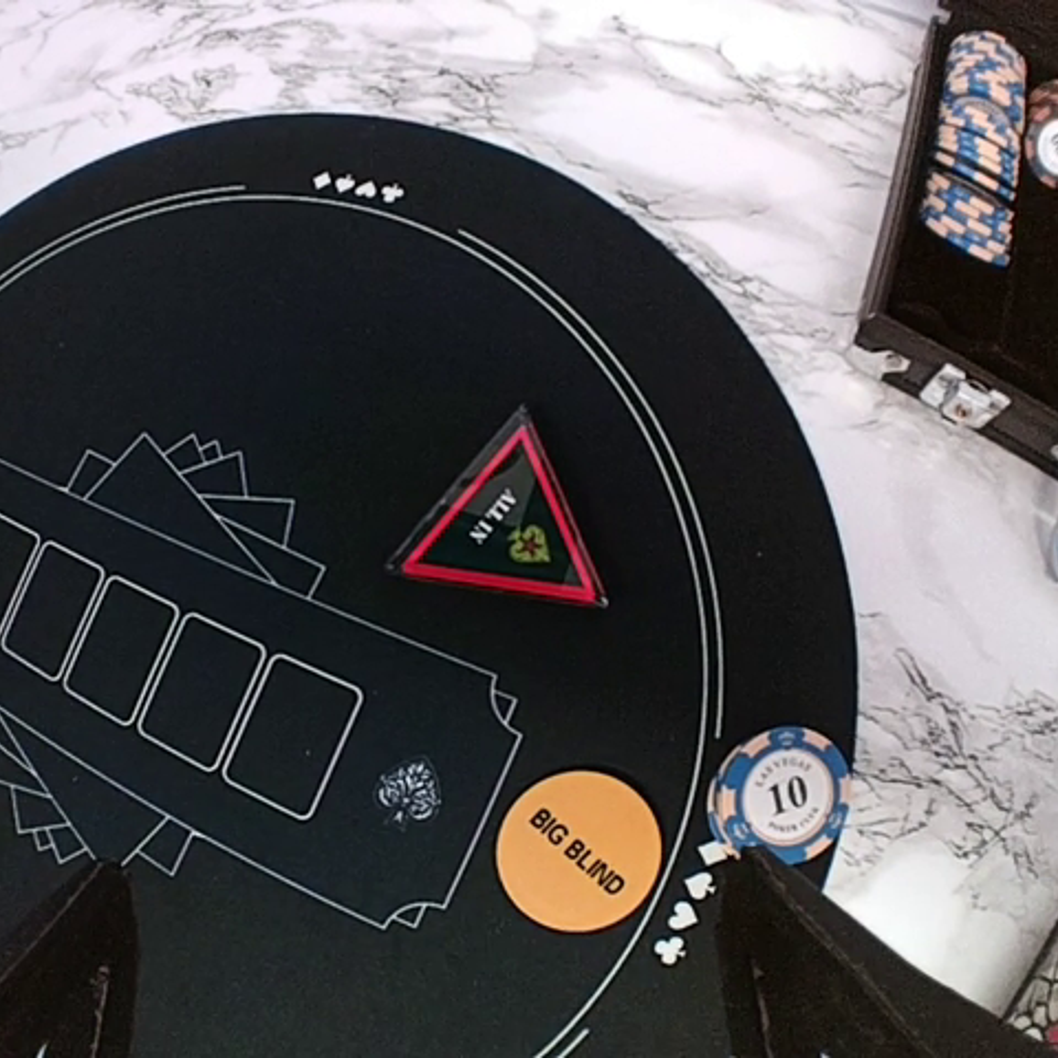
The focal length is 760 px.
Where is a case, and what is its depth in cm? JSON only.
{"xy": [1017, 351], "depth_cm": 20.2}
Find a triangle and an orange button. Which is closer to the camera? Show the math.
Triangle: at (501, 530), depth ≈ 23.6 cm
Orange button: at (580, 836), depth ≈ 20.7 cm
Comparison: 20.7 < 23.6
Answer: orange button
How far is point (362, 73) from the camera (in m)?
0.317
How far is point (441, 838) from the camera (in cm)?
21.7
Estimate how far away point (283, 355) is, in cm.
27.3
